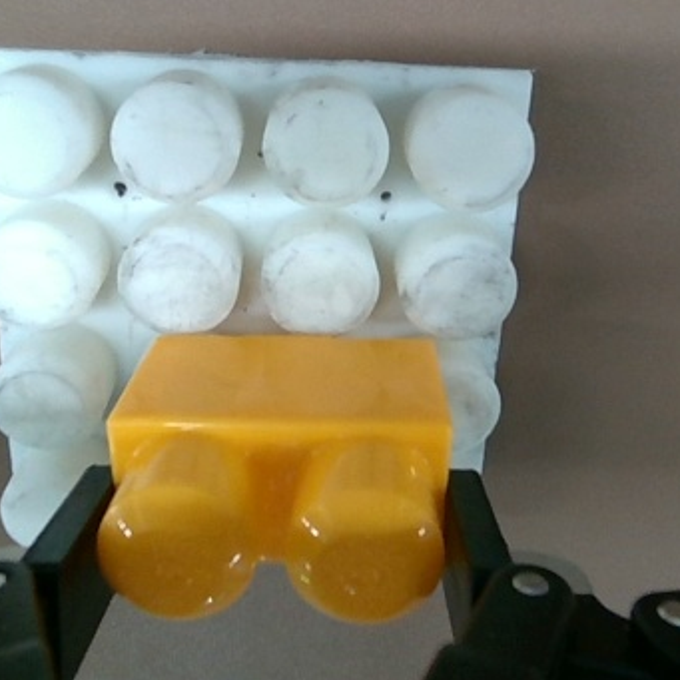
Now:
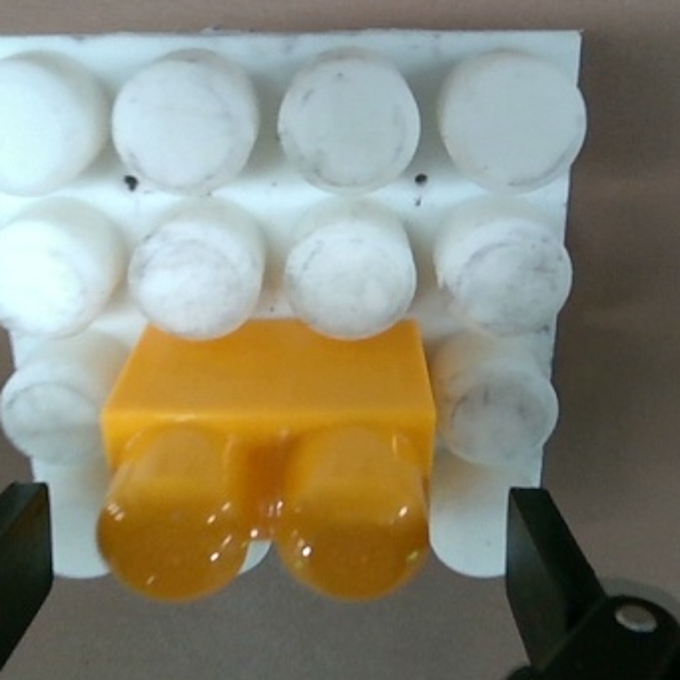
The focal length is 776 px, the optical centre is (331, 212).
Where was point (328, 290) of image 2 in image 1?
[300, 293]
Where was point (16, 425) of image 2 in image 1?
[3, 410]
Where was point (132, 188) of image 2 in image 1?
[121, 193]
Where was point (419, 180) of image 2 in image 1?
[384, 197]
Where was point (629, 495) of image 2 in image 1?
[558, 479]
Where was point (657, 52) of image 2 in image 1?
[600, 89]
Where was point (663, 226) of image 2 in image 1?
[599, 242]
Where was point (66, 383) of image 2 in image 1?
[53, 372]
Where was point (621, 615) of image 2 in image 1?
on the gripper
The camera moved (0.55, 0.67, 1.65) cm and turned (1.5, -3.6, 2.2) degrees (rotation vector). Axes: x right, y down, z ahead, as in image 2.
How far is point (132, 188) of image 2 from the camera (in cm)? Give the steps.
In image 1: (121, 193)
Lens distortion: small
Without the rotation = (121, 193) rotated by (-1.5, 3.6, -2.2) degrees = (172, 220)
Parallax in x = 172 - 132 = 40 px
Pixels from centre = 172 - 331 = -159 px
Depth = (focal length * move right - pixels from centre * move ahead) / parallax = (776 * 0.55 - (-159) * 1.65) / 40 = (426.8 - (-262.35)) / 40 = 689.15 / 40 = 17.2 cm
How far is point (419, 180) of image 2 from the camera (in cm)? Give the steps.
In image 1: (384, 197)
Lens distortion: small
Without the rotation = (384, 197) rotated by (-1.5, 3.6, -2.2) degrees = (433, 214)
Parallax in y = 214 - 180 = 34 px
Pixels from centre = 214 - 212 = 2 px
Depth = (focal length * move down - pixels from centre * move ahead) / parallax = (776 * 0.67 - 2 * 1.65) / 34 = (519.92 - 3.3) / 34 = 516.62 / 34 = 15.2 cm
